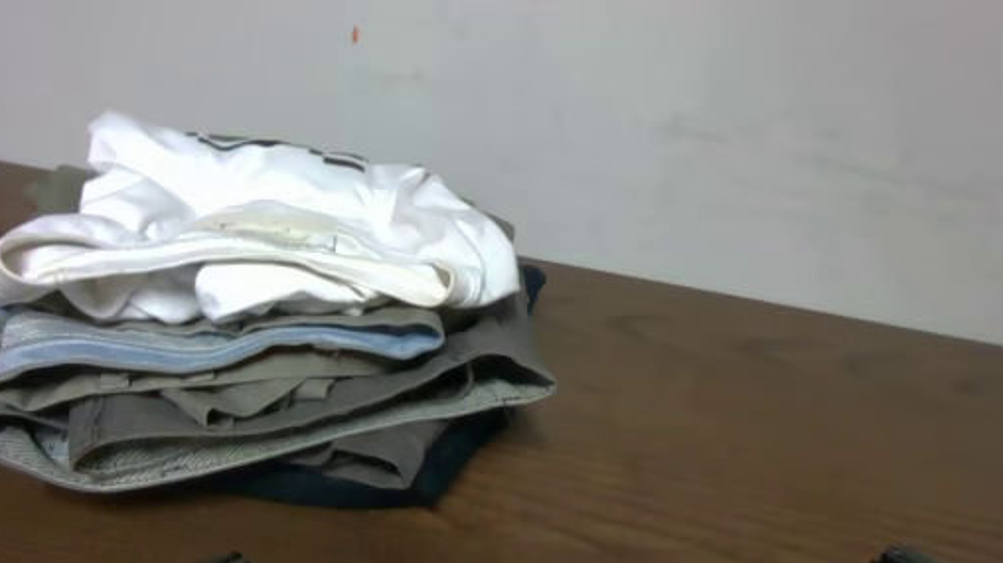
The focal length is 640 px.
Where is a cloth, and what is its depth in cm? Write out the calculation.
Position in the image: (224, 230)
Edge pixels: (80, 212), (515, 278)
Size in the image = √((515 − 80)² + (278 − 212)²) = 440 px
True size ≈ 21.7 cm
Distance from the camera = focal length × true size / size in the image = 640 × 21.7 / 440 = 31.6 cm
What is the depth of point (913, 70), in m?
0.524
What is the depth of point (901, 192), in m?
0.577
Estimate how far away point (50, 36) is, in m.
0.532
